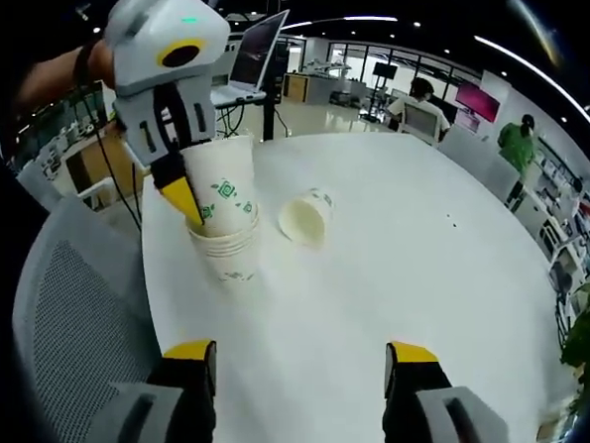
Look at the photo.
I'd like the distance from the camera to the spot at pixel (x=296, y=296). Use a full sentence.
The distance between the lens and the spot at pixel (x=296, y=296) is 246 millimetres.
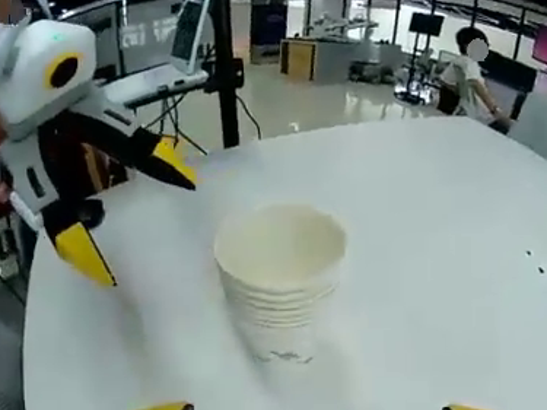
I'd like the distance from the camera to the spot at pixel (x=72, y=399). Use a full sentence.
The distance between the lens and the spot at pixel (x=72, y=399) is 185 millimetres.
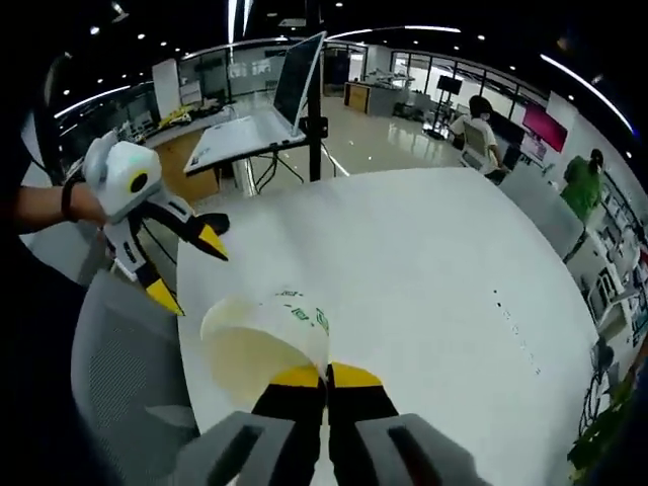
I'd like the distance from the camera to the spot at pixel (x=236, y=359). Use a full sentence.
The distance between the lens and the spot at pixel (x=236, y=359) is 96 millimetres.
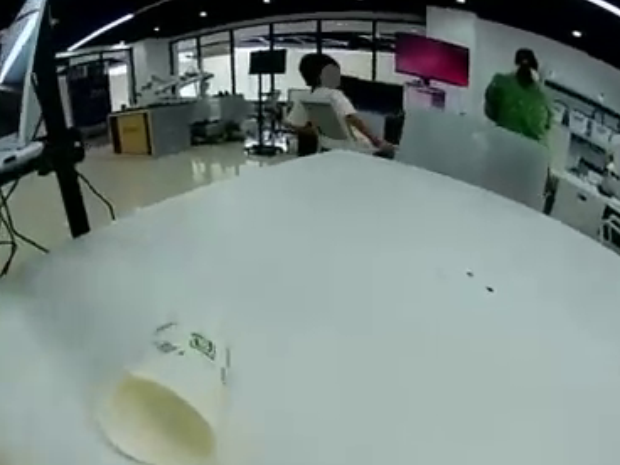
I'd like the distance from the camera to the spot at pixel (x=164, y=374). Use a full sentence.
The distance between the lens and the spot at pixel (x=164, y=374) is 148 millimetres.
